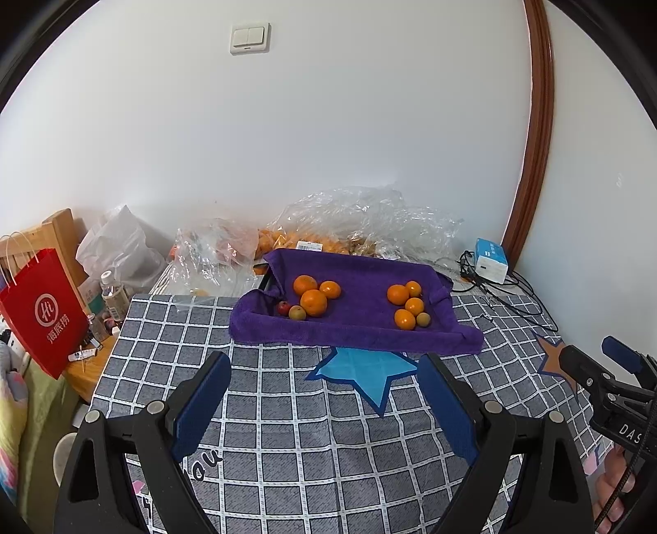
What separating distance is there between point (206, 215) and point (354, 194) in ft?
1.240

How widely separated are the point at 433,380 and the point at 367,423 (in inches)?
8.28

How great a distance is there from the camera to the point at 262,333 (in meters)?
0.349

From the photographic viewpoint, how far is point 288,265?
503mm

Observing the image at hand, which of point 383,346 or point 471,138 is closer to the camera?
point 383,346

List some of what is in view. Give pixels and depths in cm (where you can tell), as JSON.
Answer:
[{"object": "small clear plastic bottle", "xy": [112, 295]}, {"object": "wooden chair", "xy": [58, 231]}, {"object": "small greenish-brown fruit", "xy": [296, 313], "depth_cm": 37.6}]

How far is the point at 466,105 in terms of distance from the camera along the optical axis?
0.448 m

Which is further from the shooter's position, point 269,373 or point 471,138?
point 471,138

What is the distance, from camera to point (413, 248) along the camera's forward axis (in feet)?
1.871

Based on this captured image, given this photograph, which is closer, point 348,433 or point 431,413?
point 348,433

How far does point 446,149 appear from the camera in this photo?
524 millimetres

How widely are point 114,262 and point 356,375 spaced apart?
58.2 centimetres

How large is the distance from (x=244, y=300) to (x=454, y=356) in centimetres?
33.9

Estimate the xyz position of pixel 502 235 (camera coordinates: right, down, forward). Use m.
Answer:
(0.580, -0.164, 0.664)

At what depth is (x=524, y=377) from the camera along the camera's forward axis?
0.301m

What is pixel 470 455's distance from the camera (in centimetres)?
5.5

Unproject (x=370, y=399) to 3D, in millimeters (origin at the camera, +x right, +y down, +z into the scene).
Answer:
(59, 145, 293)

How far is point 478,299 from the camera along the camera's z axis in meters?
0.475
